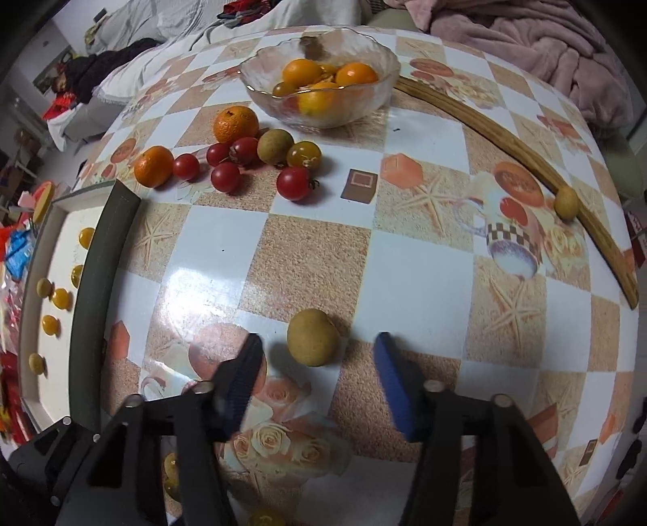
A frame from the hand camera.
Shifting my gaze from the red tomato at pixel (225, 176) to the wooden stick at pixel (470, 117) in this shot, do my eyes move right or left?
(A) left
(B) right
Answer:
B
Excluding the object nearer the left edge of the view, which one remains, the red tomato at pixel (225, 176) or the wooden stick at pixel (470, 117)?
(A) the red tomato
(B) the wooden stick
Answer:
B
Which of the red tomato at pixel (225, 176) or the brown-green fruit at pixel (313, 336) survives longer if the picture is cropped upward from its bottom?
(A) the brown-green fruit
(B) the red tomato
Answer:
B
